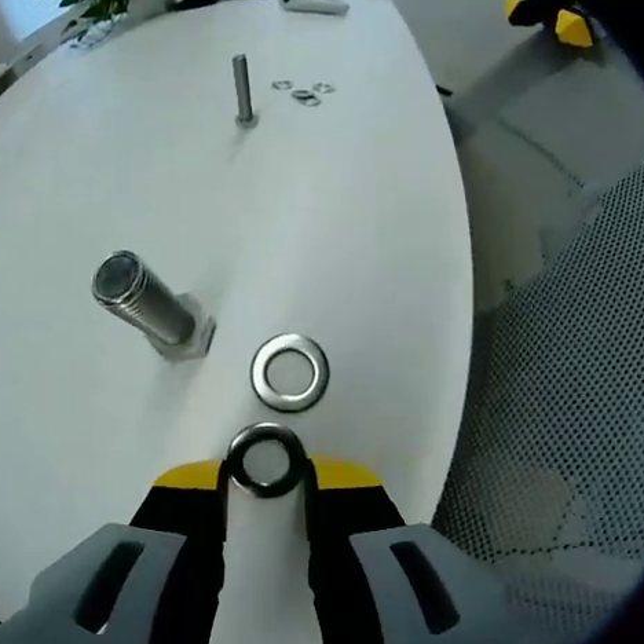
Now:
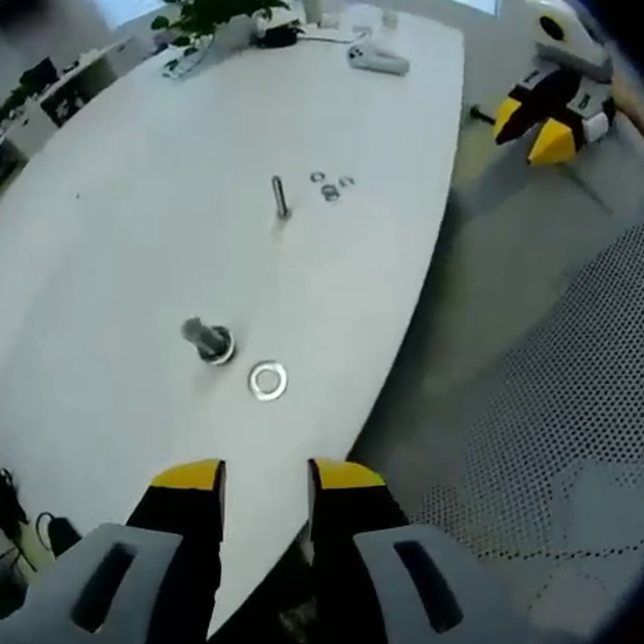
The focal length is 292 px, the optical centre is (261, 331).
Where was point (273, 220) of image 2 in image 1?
[233, 130]
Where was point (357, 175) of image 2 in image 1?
[332, 81]
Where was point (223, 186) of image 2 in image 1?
[152, 112]
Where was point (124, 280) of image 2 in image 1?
[20, 261]
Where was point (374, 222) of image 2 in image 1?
[375, 125]
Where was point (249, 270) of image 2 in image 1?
[210, 195]
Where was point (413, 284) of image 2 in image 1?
[452, 193]
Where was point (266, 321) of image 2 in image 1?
[257, 266]
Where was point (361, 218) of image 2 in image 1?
[356, 120]
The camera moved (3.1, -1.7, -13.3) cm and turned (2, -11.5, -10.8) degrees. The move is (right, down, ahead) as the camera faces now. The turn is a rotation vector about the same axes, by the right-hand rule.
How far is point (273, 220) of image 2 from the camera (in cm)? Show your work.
Match in image 1: (233, 130)
Lens distortion: too large to triangulate
Estimated depth ≈ 32.3 cm
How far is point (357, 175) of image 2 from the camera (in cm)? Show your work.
Match in image 1: (332, 81)
Lens distortion: too large to triangulate
Estimated depth ≈ 32.2 cm
